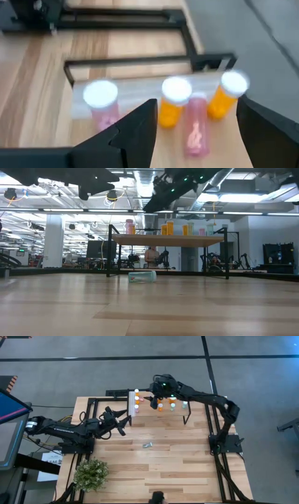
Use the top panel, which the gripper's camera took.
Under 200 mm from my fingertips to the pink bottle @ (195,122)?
Yes
